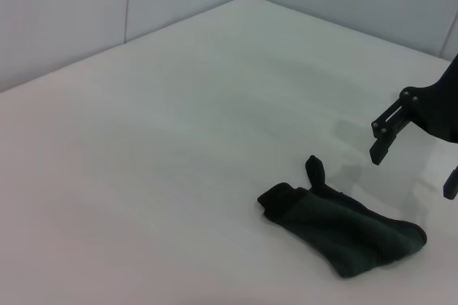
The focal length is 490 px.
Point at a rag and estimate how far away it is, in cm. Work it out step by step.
Position in the image: (346, 229)
Opposite edges: (278, 183), (394, 260)
Span in the image = sqrt((394 - 278)^2 + (260 - 183)^2) = 139 px
Actual span: about 11.4 cm
Distance = focal length * actual span / span in the image = 490 * 11.4 / 139 = 40.2 cm
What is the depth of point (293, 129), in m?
0.579
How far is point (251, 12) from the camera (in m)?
0.906
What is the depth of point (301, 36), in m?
0.853
